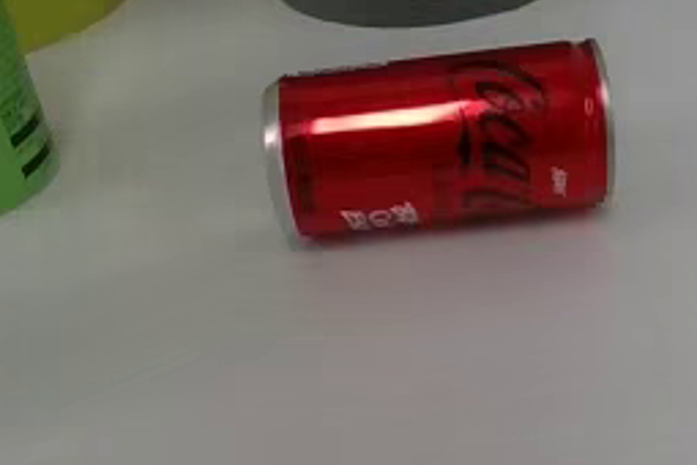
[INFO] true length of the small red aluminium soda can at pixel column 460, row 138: 0.102 m
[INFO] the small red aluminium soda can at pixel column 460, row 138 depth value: 0.321 m
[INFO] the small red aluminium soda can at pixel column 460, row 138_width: 0.052 m
